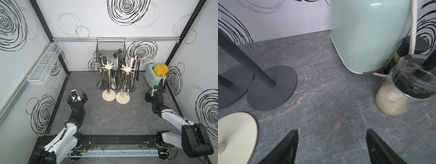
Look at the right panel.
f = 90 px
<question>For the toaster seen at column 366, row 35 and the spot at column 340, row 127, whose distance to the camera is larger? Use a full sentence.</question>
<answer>In this photo, of the toaster seen at column 366, row 35 and the spot at column 340, row 127, the more distant one is the spot at column 340, row 127.</answer>
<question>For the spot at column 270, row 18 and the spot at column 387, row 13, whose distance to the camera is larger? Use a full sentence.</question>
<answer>In this photo, of the spot at column 270, row 18 and the spot at column 387, row 13, the more distant one is the spot at column 270, row 18.</answer>
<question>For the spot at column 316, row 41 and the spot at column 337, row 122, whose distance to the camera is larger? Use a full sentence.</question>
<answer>In this photo, of the spot at column 316, row 41 and the spot at column 337, row 122, the more distant one is the spot at column 316, row 41.</answer>
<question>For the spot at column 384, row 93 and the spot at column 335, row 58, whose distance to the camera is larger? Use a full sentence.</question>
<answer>In this photo, of the spot at column 384, row 93 and the spot at column 335, row 58, the more distant one is the spot at column 335, row 58.</answer>
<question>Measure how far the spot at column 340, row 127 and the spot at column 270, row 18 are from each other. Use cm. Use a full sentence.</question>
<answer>distance from the spot at column 340, row 127 to the spot at column 270, row 18 is roughly 46.5 centimetres</answer>
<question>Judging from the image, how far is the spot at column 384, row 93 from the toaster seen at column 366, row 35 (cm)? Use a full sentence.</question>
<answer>The direct distance between the spot at column 384, row 93 and the toaster seen at column 366, row 35 works out to 11.3 centimetres.</answer>
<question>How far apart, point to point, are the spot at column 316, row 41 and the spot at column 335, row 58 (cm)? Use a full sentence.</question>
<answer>The spot at column 335, row 58 lies at a distance from the spot at column 316, row 41 of about 12.4 centimetres.</answer>
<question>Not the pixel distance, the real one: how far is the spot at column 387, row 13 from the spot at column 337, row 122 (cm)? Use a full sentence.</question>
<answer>The vector from the spot at column 387, row 13 to the spot at column 337, row 122 has a length of 20.6 centimetres.</answer>
